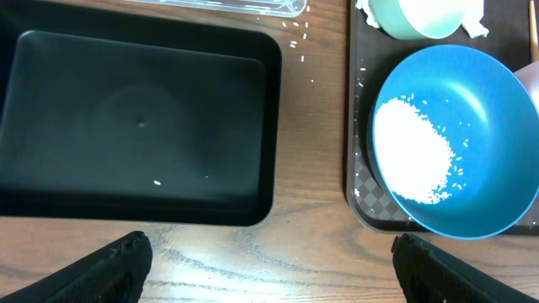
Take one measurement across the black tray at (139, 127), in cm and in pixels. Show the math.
Physical span ~ 18.8 cm
Opposite edges: (132, 219), (141, 16)
Span in the image = sqrt((141 - 132)**2 + (219 - 16)**2) = 203 px
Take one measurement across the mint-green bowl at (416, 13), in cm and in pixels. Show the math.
Physical span ~ 9.3 cm
Opposite edges: (378, 19), (461, 19)
Span in the image = 461 - 378 = 83 px
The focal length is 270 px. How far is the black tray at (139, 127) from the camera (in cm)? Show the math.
Distance = focal length * physical span / span in the image = 270 * 18.8 / 203 = 25.0 cm
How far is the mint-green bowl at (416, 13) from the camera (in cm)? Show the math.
Distance = focal length * physical span / span in the image = 270 * 9.3 / 83 = 30.3 cm
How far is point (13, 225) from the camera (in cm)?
24.3
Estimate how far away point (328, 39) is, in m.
0.318
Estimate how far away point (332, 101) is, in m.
0.310
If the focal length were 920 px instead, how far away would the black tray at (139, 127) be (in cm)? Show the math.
Distance = focal length * physical span / span in the image = 920 * 18.8 / 203 = 85.2 cm
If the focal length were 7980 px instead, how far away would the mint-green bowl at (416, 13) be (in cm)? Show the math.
Distance = focal length * physical span / span in the image = 7980 * 9.3 / 83 = 894.1 cm
